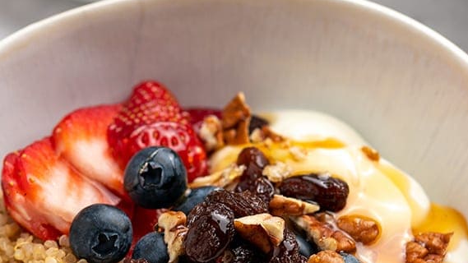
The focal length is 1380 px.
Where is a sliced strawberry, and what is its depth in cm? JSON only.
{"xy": [48, 191], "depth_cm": 31.1}
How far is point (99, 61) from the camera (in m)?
0.334
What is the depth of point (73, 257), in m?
0.304
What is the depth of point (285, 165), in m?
0.318
